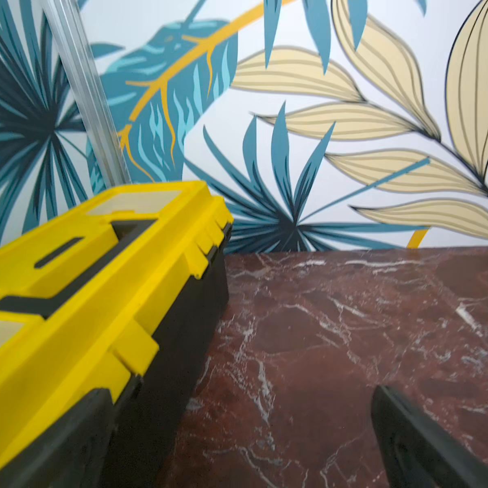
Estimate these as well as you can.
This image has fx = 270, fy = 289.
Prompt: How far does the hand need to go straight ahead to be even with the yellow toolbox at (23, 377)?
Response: 2.4 centimetres

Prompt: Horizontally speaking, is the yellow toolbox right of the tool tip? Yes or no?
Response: No

